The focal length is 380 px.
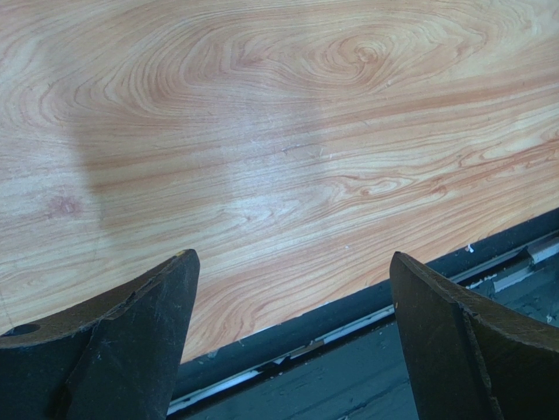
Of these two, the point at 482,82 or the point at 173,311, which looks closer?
the point at 173,311

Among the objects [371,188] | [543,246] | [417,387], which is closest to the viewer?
[417,387]

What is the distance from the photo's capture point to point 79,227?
0.671 feet

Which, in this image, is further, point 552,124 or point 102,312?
point 552,124

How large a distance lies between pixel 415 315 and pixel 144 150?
0.16 meters

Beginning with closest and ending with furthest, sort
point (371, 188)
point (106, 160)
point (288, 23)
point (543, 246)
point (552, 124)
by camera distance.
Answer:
point (106, 160) < point (288, 23) < point (371, 188) < point (552, 124) < point (543, 246)

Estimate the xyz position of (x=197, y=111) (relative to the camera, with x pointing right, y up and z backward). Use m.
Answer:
(-0.046, 0.055, -0.215)

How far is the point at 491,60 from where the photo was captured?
288mm

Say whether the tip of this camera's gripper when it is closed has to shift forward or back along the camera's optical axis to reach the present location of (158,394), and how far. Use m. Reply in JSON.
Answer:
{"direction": "back", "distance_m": 0.041}

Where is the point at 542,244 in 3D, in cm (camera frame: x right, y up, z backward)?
(27.2, -3.6, -37.4)

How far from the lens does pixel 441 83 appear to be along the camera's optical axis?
27.5 cm

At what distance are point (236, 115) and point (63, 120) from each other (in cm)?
8.9

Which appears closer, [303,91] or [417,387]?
[417,387]

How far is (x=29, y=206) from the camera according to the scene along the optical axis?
19.4 centimetres

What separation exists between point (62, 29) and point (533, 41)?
0.34 metres

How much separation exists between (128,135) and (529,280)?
1.257ft

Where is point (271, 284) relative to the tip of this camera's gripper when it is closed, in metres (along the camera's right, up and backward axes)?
(-0.012, -0.030, -0.107)

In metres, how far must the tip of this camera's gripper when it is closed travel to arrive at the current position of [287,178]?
0.10

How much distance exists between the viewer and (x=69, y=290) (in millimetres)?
209

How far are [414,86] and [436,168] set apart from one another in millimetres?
66

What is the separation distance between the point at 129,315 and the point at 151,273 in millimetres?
29

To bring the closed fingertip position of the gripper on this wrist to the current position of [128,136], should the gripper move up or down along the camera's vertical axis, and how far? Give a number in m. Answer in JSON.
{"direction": "up", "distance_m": 0.060}

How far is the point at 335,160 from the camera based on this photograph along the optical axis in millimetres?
255

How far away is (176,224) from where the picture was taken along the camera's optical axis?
0.22 meters

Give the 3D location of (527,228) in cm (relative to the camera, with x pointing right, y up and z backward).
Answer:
(24.4, -1.8, -35.9)

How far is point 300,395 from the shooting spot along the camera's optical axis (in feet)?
0.93

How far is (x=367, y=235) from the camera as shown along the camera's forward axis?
278mm
